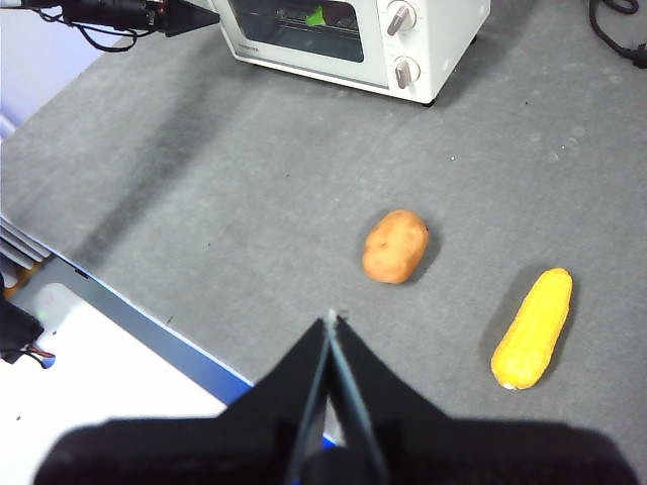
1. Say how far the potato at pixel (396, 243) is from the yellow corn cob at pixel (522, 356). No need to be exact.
around 6 inches
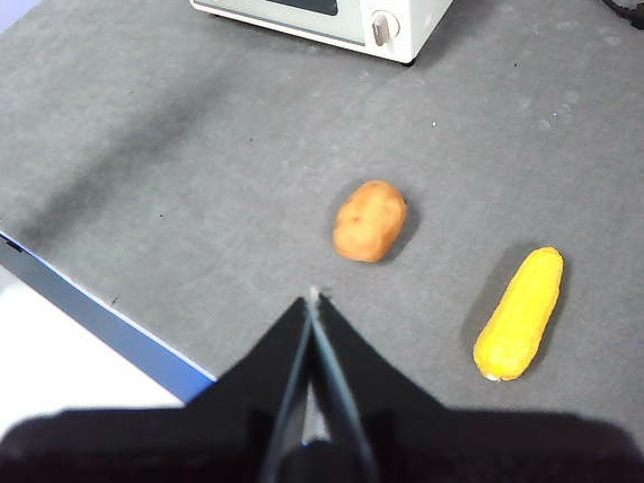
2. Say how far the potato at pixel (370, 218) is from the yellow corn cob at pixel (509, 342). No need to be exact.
around 6 inches
